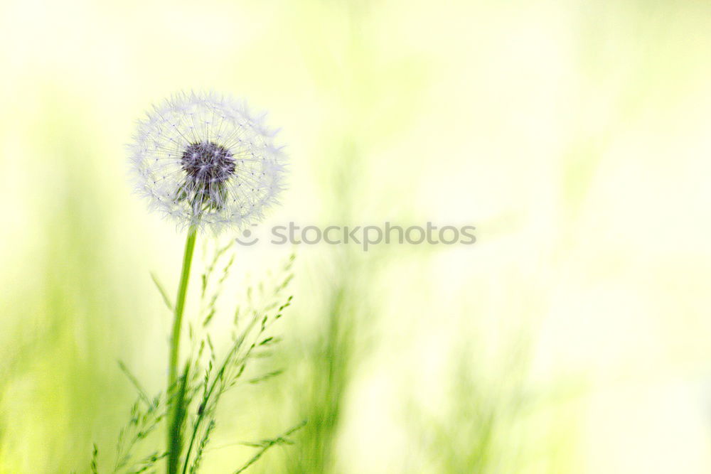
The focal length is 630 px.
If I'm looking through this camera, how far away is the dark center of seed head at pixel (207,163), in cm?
18
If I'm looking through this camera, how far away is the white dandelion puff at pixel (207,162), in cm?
18
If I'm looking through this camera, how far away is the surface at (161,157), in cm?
19
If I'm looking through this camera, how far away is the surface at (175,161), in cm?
18
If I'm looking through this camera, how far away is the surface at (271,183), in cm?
19
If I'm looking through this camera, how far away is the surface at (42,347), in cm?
26
